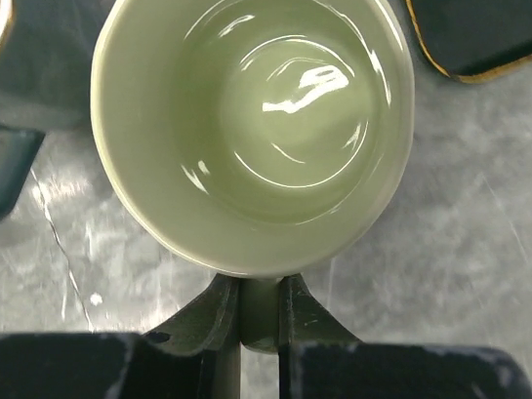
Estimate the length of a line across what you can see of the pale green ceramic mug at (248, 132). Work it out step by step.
Actual size ≈ 8.9 cm
Opposite edges: (94, 132), (412, 132)
Size in the image = 412 − 94 = 318 px
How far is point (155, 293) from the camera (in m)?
0.23
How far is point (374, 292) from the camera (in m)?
0.24
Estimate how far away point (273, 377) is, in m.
0.24
